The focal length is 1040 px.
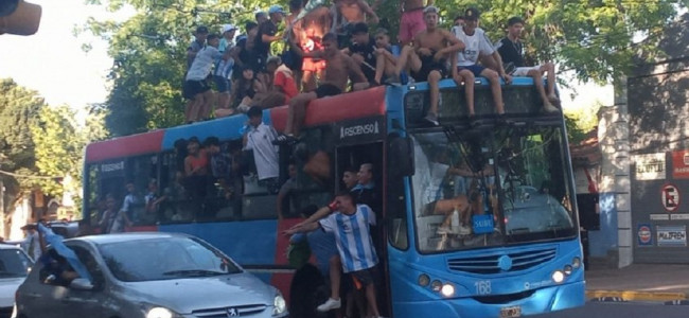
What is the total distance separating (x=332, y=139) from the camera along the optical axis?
38.3 ft

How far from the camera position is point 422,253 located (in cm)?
1052

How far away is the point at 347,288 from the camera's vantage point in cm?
1149

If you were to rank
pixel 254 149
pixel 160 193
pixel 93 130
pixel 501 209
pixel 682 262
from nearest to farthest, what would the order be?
pixel 501 209 → pixel 254 149 → pixel 160 193 → pixel 682 262 → pixel 93 130

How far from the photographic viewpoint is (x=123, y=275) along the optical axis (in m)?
10.1

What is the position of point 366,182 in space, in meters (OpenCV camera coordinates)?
(0.23, 0.25, 11.04)

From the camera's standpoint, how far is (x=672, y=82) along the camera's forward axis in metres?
23.5

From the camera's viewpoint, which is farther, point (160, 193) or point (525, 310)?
point (160, 193)

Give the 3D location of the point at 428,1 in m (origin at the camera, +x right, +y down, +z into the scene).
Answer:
(1.46, -2.73, 18.02)

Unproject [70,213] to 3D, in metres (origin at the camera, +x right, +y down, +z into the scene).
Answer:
(-13.79, 2.75, 52.31)

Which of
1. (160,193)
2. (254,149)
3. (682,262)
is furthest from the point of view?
(682,262)

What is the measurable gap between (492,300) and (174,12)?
1673 centimetres

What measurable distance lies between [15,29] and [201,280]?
13.1 feet

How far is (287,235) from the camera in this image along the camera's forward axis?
472 inches

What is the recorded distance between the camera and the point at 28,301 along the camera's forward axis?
11180 mm

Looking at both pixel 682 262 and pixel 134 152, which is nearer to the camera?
pixel 134 152

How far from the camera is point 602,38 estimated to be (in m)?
19.5

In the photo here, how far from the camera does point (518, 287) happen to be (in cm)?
1077

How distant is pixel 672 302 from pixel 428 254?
735 centimetres

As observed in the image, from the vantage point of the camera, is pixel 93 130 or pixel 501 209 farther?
pixel 93 130

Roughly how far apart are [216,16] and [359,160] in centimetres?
1472

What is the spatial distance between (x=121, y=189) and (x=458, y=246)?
25.4 feet

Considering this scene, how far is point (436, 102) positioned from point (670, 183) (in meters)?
14.3
